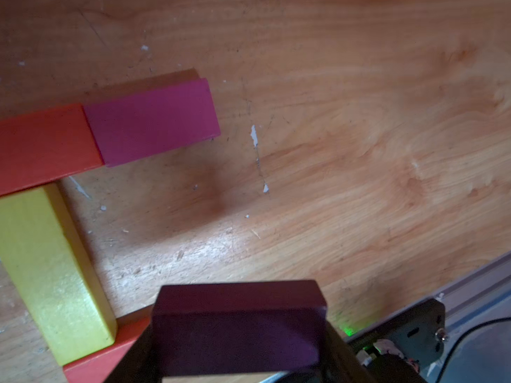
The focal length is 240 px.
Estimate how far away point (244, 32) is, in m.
0.136
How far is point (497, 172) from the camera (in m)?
0.233
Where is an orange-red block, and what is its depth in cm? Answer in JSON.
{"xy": [15, 152], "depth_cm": 10.5}
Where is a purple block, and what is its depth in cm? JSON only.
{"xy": [238, 324], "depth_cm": 7.6}
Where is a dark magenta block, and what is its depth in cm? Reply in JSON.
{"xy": [150, 121], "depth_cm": 11.8}
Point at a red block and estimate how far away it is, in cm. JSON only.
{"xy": [94, 371], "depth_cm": 13.3}
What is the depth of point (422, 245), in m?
0.220
